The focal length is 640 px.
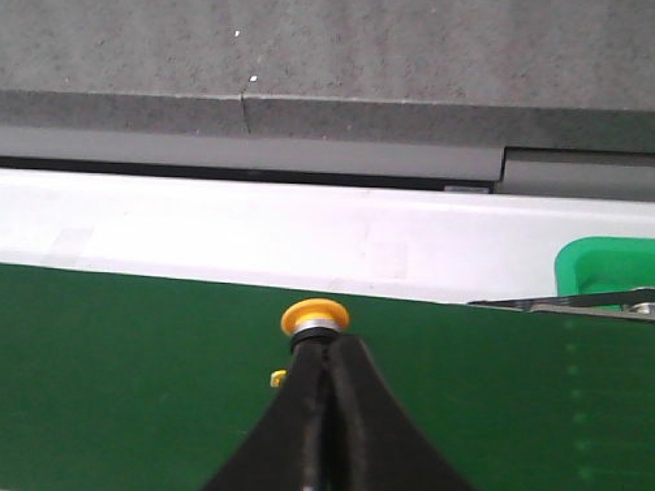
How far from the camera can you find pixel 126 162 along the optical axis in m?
0.57

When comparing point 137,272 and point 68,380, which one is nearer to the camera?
point 68,380

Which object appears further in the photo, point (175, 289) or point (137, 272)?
point (137, 272)

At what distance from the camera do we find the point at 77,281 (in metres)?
0.41

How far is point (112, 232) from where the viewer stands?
20.88 inches

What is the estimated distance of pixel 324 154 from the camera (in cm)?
52.4

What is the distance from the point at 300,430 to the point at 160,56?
505 millimetres

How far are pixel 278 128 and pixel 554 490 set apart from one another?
32.7cm

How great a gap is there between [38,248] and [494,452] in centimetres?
39.6

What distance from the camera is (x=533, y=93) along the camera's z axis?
0.46 m

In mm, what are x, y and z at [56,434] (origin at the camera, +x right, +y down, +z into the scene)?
(-140, 97, 340)

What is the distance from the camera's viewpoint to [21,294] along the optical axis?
40.5cm

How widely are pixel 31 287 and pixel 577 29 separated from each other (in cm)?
44.9

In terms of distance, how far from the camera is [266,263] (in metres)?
0.49

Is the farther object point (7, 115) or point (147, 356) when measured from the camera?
point (7, 115)

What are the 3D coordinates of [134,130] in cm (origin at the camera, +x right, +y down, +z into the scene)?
(-16.1, -9.6, 53.4)

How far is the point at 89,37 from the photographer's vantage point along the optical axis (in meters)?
0.56

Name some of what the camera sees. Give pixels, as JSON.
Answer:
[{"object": "button", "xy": [315, 314]}]
